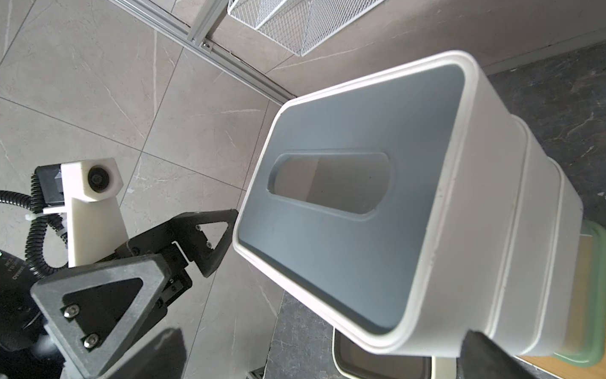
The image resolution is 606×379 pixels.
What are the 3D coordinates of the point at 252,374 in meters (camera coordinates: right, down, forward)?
(-0.134, 0.473, 0.821)

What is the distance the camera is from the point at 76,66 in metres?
0.625

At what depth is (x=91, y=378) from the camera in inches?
7.35

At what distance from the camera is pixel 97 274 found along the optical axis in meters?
0.182

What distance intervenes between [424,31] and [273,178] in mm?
434

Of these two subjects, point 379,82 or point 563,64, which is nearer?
point 379,82

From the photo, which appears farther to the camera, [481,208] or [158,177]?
[158,177]

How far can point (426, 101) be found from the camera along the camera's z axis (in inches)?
5.05

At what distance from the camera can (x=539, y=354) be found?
17.7cm

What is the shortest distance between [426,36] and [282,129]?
0.410 m

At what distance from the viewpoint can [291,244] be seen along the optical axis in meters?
0.176

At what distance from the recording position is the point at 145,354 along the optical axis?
0.268ft

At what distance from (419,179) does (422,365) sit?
0.365 metres

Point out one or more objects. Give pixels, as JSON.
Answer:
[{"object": "grey slotted lid", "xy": [353, 190]}]

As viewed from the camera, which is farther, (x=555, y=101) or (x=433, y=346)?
(x=555, y=101)

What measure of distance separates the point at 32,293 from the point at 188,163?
23.08 inches

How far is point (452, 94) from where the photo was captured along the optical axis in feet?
0.387

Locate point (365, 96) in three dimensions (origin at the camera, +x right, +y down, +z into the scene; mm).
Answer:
(37, -51, 166)
